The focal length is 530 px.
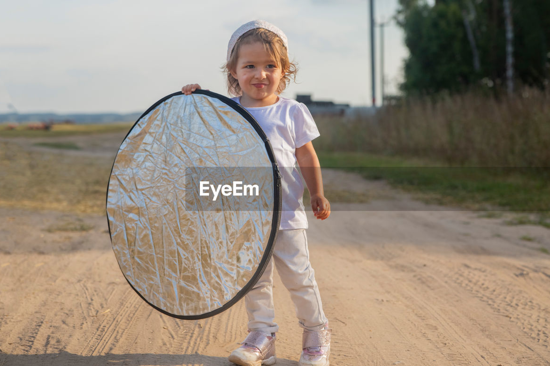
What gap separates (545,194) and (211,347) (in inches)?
250

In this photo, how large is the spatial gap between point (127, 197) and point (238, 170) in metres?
0.59

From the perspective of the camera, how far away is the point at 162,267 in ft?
7.99

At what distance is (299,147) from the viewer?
2512 millimetres

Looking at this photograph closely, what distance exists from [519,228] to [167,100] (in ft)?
14.7

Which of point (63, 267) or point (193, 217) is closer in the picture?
point (193, 217)

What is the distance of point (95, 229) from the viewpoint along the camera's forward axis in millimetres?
5368

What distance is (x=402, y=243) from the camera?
5017mm

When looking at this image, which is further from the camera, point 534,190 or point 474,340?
point 534,190

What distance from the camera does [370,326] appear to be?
9.69 feet

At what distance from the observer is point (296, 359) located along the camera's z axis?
8.45 feet

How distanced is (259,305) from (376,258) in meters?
2.19

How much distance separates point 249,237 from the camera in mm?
2306

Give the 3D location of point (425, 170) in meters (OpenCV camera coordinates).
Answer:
(3.04, -0.25, 10.71)

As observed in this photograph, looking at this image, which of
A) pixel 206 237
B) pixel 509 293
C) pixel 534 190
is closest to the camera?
pixel 206 237

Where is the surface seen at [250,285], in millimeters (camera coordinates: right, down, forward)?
(-104, 433, 2234)

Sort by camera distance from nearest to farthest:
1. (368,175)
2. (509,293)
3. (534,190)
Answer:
(509,293) < (534,190) < (368,175)

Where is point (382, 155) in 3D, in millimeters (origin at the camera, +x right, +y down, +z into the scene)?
(2980, -753, 14717)

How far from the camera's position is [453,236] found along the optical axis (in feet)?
17.5

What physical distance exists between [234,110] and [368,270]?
84.9 inches

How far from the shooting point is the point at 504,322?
3.05m

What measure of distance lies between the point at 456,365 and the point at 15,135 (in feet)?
75.7

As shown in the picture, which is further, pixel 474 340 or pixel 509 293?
pixel 509 293
